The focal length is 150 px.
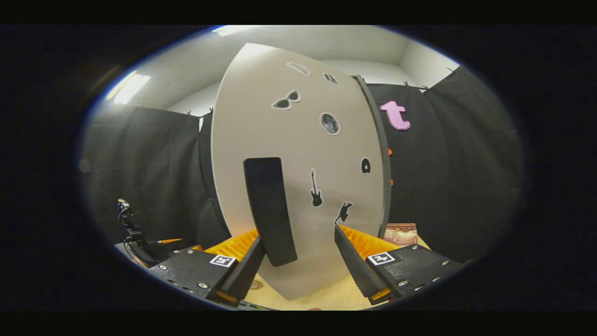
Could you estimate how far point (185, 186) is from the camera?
972mm

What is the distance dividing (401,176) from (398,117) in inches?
19.34

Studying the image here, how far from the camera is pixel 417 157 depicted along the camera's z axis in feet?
2.740

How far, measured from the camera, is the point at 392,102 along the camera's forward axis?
2.861 ft

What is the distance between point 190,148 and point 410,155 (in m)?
1.729

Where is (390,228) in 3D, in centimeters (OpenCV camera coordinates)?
(54.7, 38.8, 71.0)

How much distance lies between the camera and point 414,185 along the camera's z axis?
83.6cm

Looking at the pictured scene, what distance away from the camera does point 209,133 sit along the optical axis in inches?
41.28

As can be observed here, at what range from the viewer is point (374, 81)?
1.415 meters

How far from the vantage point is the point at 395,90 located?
0.883 meters

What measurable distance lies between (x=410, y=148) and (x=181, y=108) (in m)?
2.088

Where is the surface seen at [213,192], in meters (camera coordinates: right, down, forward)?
(-0.663, 0.178, 1.013)

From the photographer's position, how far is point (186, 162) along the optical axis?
3.242 feet

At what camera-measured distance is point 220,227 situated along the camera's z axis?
1.002 meters

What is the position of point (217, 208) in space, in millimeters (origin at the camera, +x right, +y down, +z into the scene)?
(-641, 325, 1012)

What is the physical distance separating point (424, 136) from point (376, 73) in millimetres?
1364

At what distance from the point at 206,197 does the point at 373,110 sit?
1.227 metres

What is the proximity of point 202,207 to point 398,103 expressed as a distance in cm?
183.7
